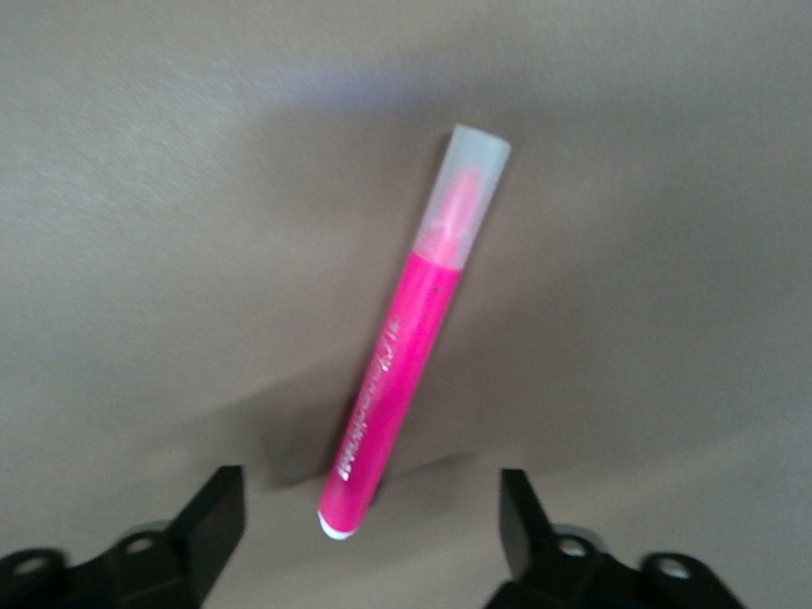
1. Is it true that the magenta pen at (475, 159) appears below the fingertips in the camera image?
No.
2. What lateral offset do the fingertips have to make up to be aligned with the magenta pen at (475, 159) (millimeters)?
Right by 28 millimeters.
